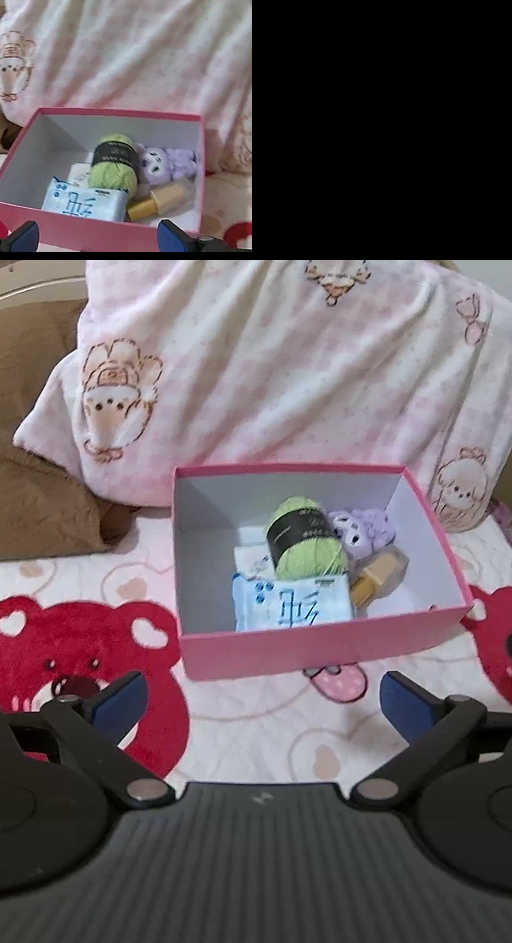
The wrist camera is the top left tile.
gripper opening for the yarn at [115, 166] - 0.07 metres
